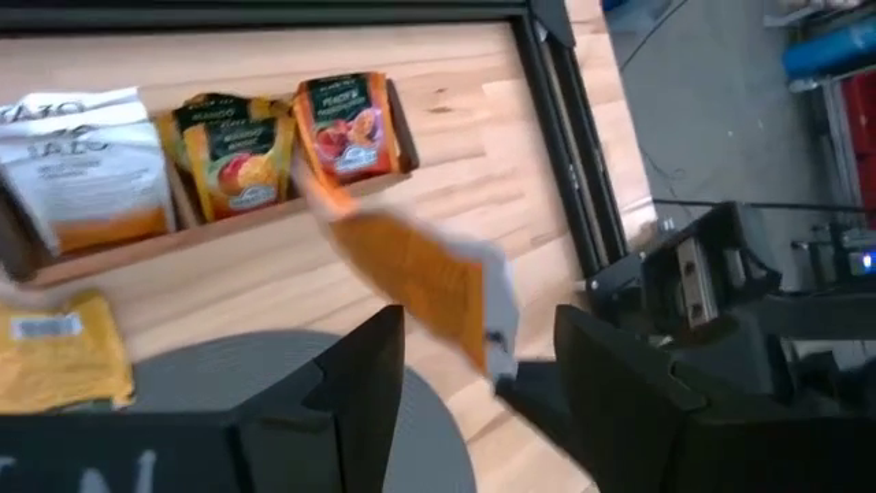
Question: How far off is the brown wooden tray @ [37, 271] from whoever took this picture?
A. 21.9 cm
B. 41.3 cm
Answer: A.

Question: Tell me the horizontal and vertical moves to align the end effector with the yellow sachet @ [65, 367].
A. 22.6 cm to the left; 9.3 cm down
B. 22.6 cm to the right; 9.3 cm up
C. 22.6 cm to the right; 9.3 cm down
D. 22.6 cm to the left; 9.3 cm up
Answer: A.

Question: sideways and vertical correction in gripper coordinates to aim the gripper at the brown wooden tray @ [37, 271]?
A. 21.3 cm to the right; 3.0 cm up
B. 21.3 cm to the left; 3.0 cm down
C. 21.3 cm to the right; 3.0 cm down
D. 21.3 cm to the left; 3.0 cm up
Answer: B.

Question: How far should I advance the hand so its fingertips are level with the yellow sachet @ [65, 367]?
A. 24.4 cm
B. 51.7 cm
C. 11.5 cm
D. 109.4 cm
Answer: C.

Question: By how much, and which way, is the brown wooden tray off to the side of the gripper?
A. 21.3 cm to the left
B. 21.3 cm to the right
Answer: A.

